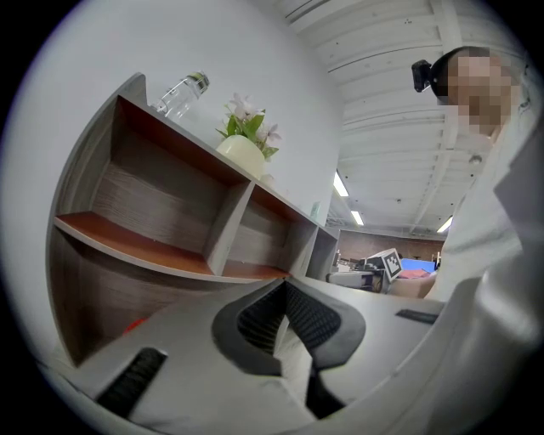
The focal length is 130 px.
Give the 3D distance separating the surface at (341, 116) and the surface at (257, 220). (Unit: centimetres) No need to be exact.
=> 135 cm
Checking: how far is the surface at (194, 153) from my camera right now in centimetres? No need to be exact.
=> 21 cm
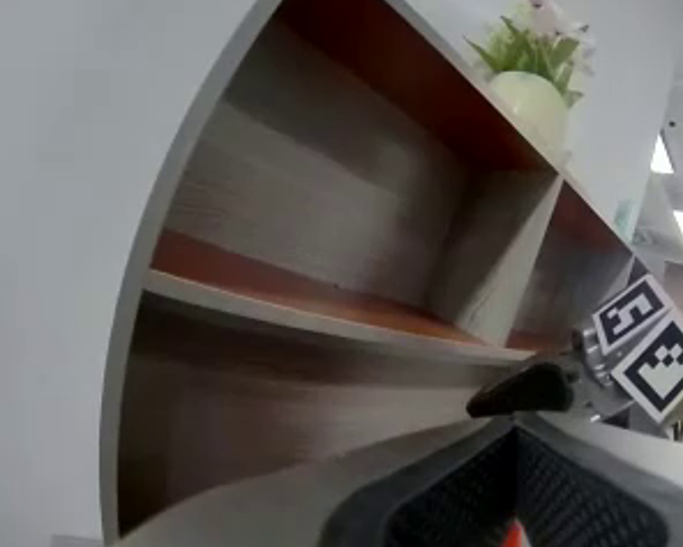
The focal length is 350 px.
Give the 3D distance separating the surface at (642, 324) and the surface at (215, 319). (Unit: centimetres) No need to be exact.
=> 35 cm
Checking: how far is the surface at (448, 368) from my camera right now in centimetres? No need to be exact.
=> 49 cm
